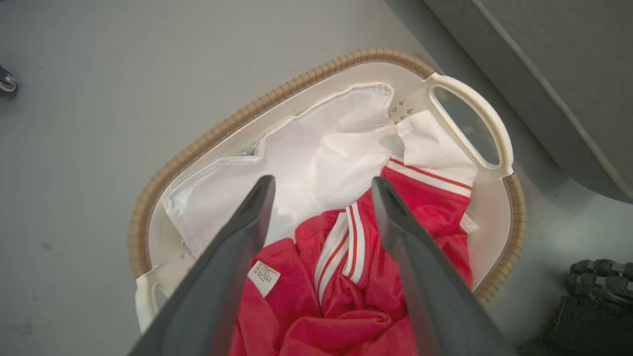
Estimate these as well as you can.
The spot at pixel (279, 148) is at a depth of 25.0 centimetres.
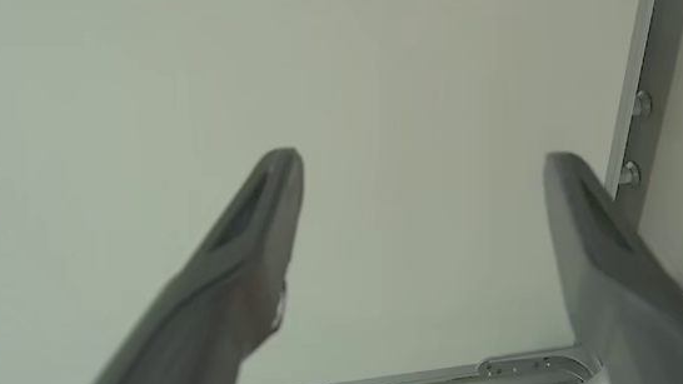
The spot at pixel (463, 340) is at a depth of 94.3 centimetres.
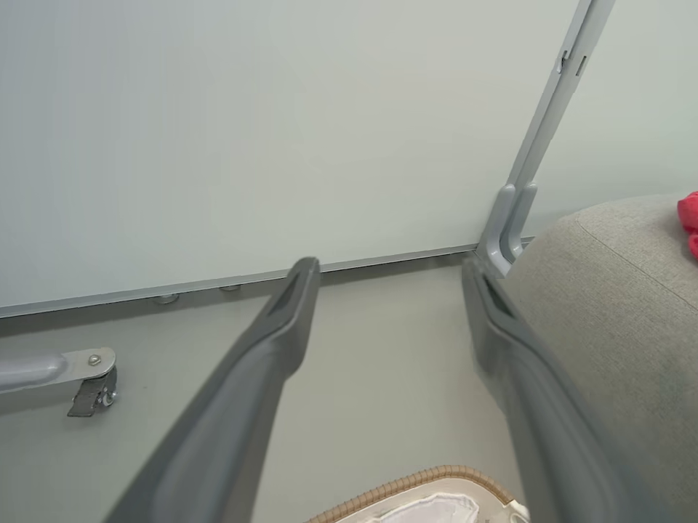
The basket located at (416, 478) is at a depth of 34.5 centimetres.
